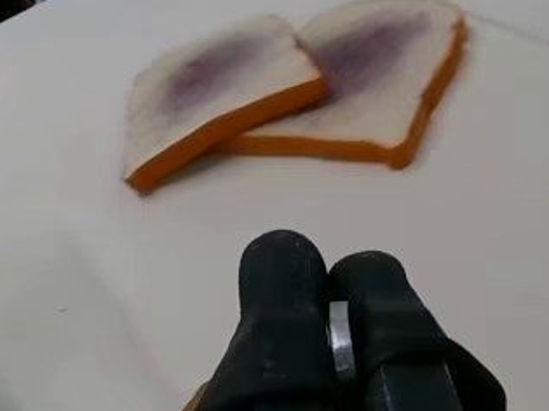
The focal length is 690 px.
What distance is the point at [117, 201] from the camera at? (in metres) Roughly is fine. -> 0.35
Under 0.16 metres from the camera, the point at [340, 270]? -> yes
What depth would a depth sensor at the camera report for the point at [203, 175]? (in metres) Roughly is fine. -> 0.35
